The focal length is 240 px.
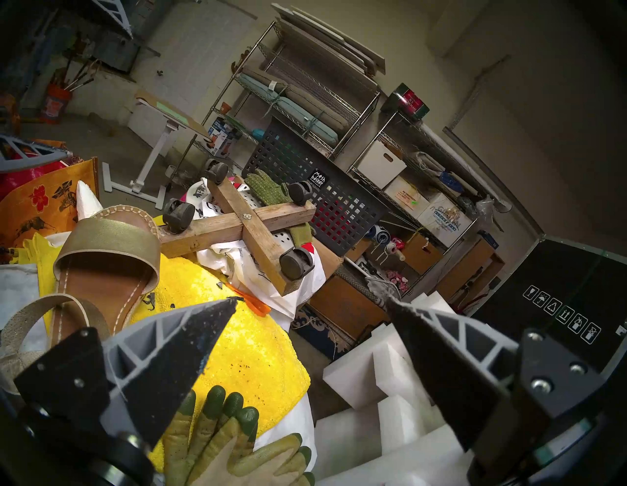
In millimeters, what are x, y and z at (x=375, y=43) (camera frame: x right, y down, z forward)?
(649, -1936, 2119)

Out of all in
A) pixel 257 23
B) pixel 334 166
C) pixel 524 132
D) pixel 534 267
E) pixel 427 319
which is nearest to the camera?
pixel 427 319

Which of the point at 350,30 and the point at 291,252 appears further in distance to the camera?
the point at 350,30

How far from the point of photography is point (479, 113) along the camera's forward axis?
2.079 meters

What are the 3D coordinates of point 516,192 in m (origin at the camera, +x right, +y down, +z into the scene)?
(2.124, -0.457, 2.149)

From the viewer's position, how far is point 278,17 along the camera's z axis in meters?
1.845

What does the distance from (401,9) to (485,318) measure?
2.903 m

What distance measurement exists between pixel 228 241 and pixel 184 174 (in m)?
2.442

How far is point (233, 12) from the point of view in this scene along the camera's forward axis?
2.294 m

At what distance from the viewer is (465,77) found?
6.710 ft

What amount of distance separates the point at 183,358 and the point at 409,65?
2872mm

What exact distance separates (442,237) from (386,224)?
1.661 feet

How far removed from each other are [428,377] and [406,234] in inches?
90.57

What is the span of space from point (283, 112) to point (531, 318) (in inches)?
89.64

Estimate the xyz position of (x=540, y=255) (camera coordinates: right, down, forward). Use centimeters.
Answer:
(115.6, 9.3, 100.7)

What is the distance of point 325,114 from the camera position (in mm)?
2046

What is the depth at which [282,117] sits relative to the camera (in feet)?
7.202

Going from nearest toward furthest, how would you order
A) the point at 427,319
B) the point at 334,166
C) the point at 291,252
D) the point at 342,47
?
the point at 427,319 < the point at 291,252 < the point at 334,166 < the point at 342,47

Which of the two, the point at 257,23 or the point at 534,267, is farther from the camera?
the point at 257,23

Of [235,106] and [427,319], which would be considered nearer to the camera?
[427,319]

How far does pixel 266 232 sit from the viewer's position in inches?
17.13

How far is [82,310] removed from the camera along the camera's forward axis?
0.130 meters

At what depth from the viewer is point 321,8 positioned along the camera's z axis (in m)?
2.115
